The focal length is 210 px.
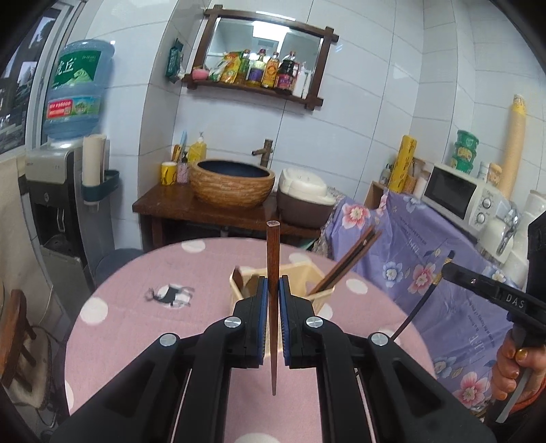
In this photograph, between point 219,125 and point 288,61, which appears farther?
point 219,125

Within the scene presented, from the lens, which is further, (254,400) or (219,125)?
(219,125)

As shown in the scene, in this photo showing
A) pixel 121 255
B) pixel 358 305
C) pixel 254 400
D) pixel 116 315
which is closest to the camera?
pixel 254 400

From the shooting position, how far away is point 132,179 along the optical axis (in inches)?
27.55

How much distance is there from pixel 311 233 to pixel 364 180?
70.4 cm

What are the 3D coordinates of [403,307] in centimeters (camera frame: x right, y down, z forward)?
(58.2, 35.8, 76.0)

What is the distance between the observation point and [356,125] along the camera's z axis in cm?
108.4

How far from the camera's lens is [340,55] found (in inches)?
33.84

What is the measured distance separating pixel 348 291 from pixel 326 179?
0.86m

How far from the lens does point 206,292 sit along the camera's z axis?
419mm

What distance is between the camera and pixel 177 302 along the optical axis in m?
0.37

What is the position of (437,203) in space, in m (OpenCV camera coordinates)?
(0.834, -0.128, 0.815)

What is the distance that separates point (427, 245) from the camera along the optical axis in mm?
758

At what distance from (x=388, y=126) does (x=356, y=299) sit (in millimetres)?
1165

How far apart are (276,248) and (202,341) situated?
0.06 meters

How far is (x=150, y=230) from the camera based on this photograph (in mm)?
884

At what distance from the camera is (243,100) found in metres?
0.96

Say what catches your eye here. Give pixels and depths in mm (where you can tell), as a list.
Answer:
- microwave (460, 194)
- woven basin (231, 183): 743 mm
- pink polka-dot round table (136, 306): 325 mm
- cream perforated utensil holder (305, 274): 334 mm
- rice cooker (303, 197): 743 mm
- brown wooden chopstick (273, 252): 108 mm
